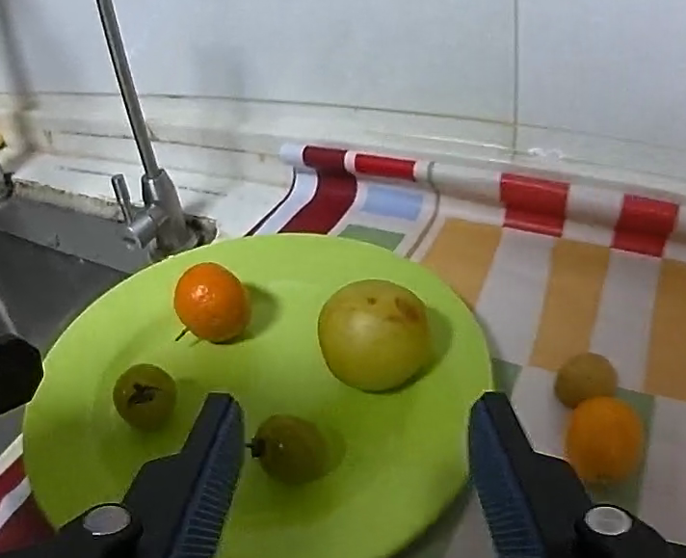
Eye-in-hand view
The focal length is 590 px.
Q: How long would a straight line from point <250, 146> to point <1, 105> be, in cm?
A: That's roughly 37.1cm.
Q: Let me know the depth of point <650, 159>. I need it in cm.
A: I'd say 31.2cm.
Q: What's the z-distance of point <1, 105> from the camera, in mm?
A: Point <1, 105> sits about 583mm away.
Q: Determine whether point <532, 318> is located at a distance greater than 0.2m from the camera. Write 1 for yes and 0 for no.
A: 1
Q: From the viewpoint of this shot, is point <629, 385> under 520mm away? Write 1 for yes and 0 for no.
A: 1
